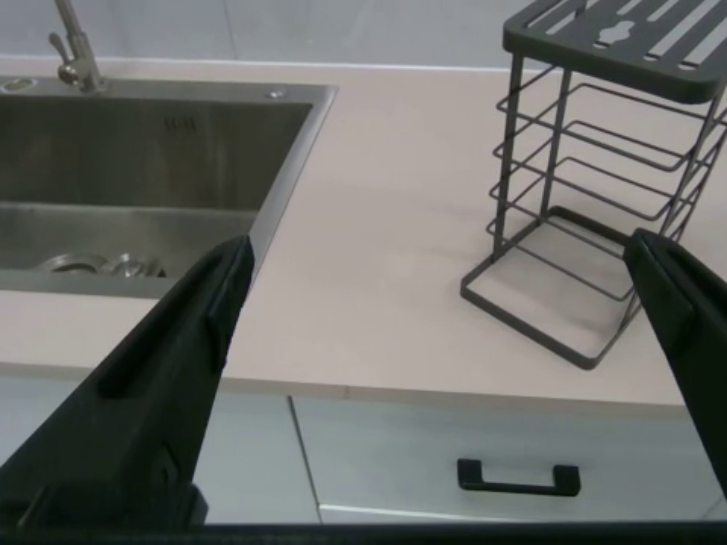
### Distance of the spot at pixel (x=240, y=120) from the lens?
I'd estimate 62.5 centimetres.

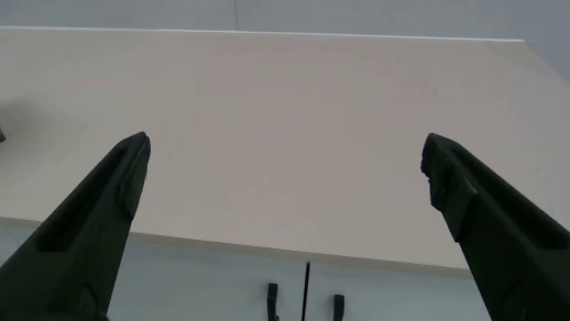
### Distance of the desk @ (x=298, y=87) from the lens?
I'd estimate 57.1 centimetres.

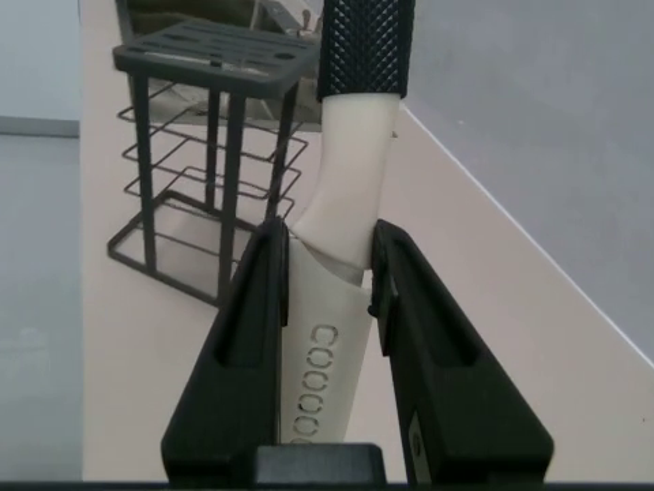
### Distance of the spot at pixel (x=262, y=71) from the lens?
I'd estimate 28.0 centimetres.

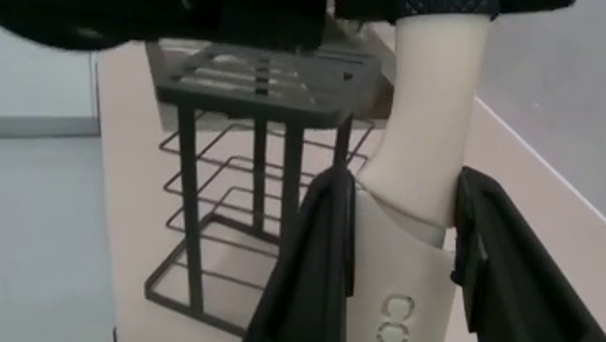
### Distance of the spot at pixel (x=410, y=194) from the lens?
I'd estimate 10.7 centimetres.

